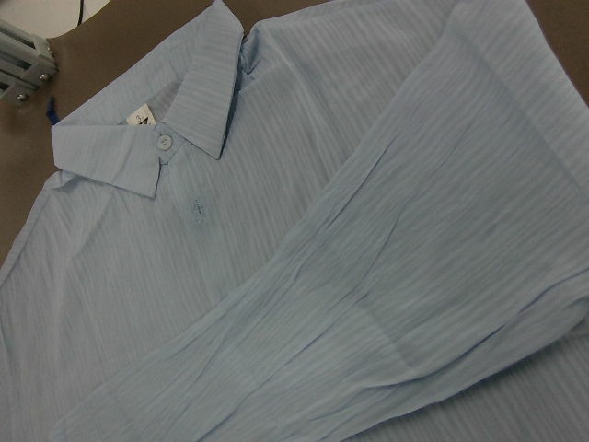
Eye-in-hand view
Q1. what is distance of the point at (x=474, y=80) to the camera
A. 393 mm B. 261 mm
A1. B

Q2. Camera distance of the point at (x=441, y=191)?
A. 264 mm B. 565 mm
A2. A

Q3. Straight-line distance, the point at (x=47, y=97) to the point at (x=474, y=80)?
A. 213 mm B. 383 mm C. 118 mm D. 66 mm
A3. B

Q4. Give me the range from the camera to the point at (x=495, y=35).
A. 253 mm B. 115 mm
A4. A

Q5. Under 200 mm from the camera, the point at (x=415, y=306)?
A. No B. Yes
A5. A

Q6. How far is the point at (x=39, y=330) from where the picture was taken?
A. 235 mm B. 388 mm
A6. B

